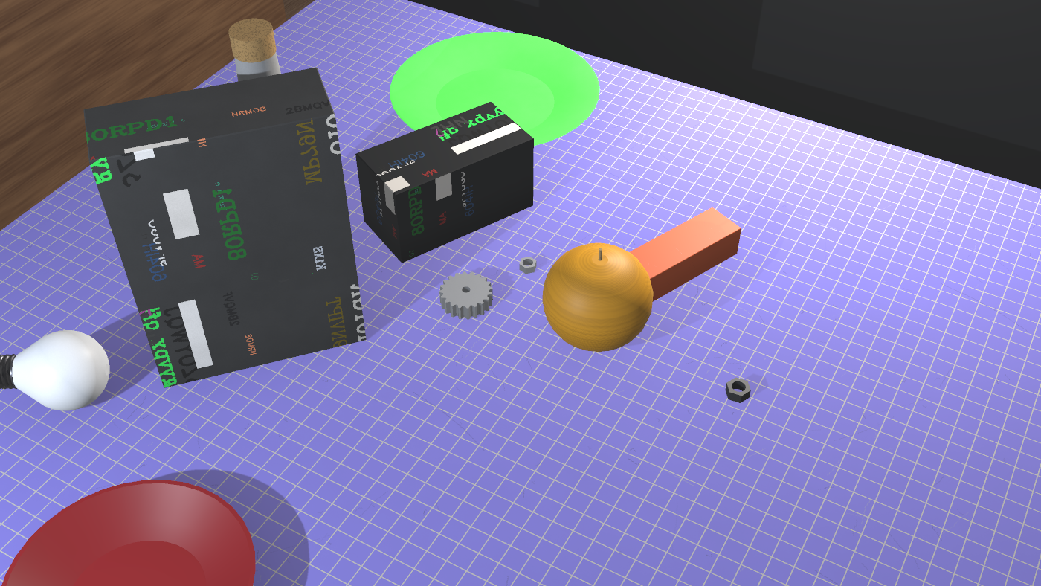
Which of the block at pixel (688, 250) and the bulb at pixel (58, 370) is the camera farther from?
a) the bulb b) the block
b

What's the length of the vector from the box at pixel (446, 180) to the spot at pixel (181, 257)?
a) 4.8 in b) 17.8 in c) 9.3 in
c

The spot at pixel (239, 562) from the bulb at pixel (58, 370), distance?
a) 7.9 in b) 4.2 in c) 1.2 in d) 2.3 in
a

What's the depth of the box at pixel (446, 180) in this frame?
a) 20.6 in b) 36.4 in c) 11.7 in
b

Compute the depth of the spot at pixel (413, 116) in camera coordinates.
a) 9.9 in b) 4.8 in c) 20.5 in d) 42.5 in
d

